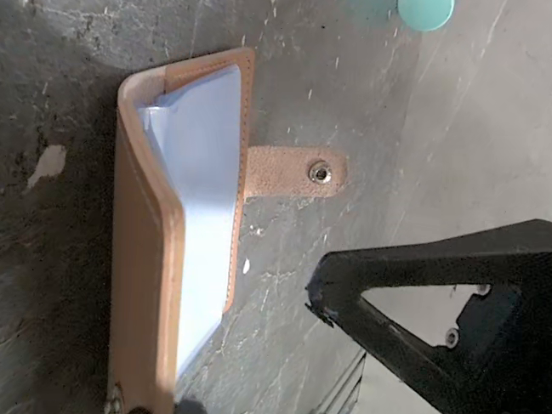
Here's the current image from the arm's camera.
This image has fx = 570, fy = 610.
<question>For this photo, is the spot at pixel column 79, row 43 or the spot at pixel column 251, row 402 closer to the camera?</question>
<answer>The spot at pixel column 79, row 43.</answer>
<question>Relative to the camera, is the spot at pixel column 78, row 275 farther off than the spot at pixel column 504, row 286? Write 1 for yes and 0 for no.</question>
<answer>0</answer>
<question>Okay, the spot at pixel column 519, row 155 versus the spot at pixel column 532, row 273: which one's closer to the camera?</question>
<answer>The spot at pixel column 532, row 273.</answer>
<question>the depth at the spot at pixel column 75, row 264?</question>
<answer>About 14.8 cm.</answer>
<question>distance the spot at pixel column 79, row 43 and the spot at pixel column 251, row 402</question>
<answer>About 25.6 cm.</answer>
